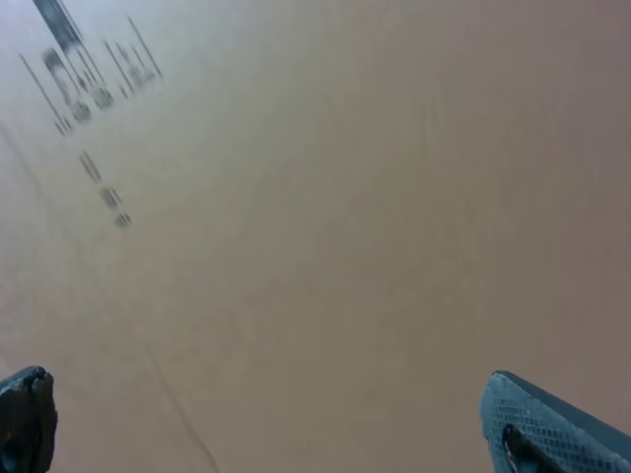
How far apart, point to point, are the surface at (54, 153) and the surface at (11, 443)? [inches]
About 14.4 inches.
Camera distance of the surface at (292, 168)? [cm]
About 38.7 centimeters.
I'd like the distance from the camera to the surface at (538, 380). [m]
About 0.438 meters.
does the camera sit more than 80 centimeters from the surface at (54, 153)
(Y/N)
N.
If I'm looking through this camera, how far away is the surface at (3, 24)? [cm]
About 34.9 centimeters.
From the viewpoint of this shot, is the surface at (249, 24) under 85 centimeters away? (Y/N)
Y.
